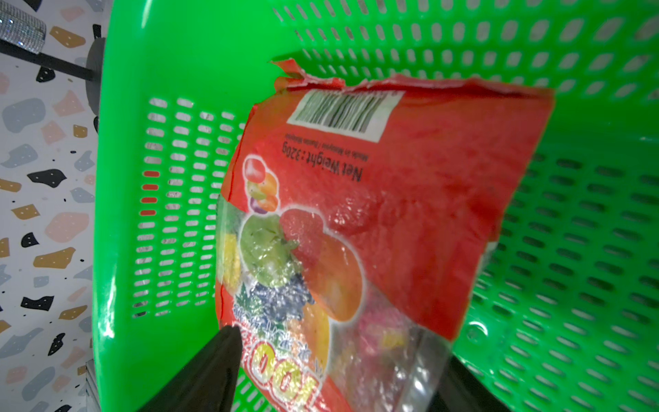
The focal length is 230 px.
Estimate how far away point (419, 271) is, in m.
0.072
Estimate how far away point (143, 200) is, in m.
0.129
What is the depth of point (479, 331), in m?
0.111
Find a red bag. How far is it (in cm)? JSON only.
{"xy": [374, 176], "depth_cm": 7.9}
